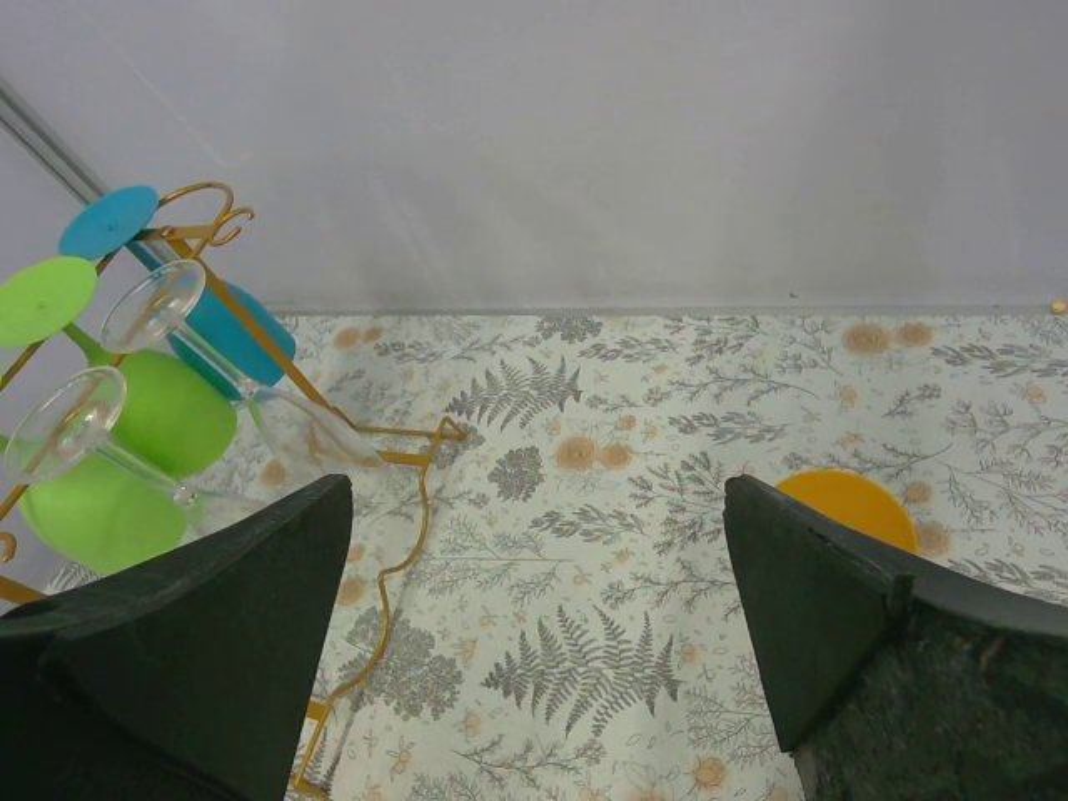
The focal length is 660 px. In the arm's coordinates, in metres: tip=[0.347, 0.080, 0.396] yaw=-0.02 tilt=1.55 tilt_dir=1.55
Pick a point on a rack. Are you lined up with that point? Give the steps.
Rack: pixel (209, 234)
Where the gripper would land if lowered straight down: (723, 782)
Gap right in the image ≈ -0.242 m
Gap up in the image ≈ 0.271 m
Image right, in the arm's axes = (cos(yaw), sin(yaw)) = (cos(-0.02), sin(-0.02)) = (1.000, -0.020)
Image up, in the arm's axes = (-sin(yaw), cos(yaw)) = (0.020, 1.000)
Move = gap right × image right + gap up × image up = -0.242 × (1.000, -0.020) + 0.271 × (0.020, 1.000) = (-0.237, 0.276) m
Goal = tip + move = (0.347, 0.080) + (-0.237, 0.276) = (0.110, 0.356) m
Distance to move = √((-0.237)² + 0.276²) = 0.364 m
Lined up (within 0.02 m)? 0.364 ≥ 0.02, so no
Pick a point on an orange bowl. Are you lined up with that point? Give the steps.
Orange bowl: pixel (855, 501)
Where the gripper would land if lowered straight down: (723, 782)
Gap right in the image ≈ 0.108 m
Gap up in the image ≈ 0.110 m
Image right, in the arm's axes = (cos(yaw), sin(yaw)) = (cos(-0.02), sin(-0.02)) = (1.000, -0.020)
Image up, in the arm's axes = (-sin(yaw), cos(yaw)) = (0.020, 1.000)
Move = gap right × image right + gap up × image up = 0.108 × (1.000, -0.020) + 0.110 × (0.020, 1.000) = (0.110, 0.108) m
Goal = tip + move = (0.347, 0.080) + (0.110, 0.108) = (0.457, 0.188) m
Distance to move = √(0.110² + 0.108²) = 0.154 m
Lined up (within 0.02 m)? 0.154 ≥ 0.02, so no
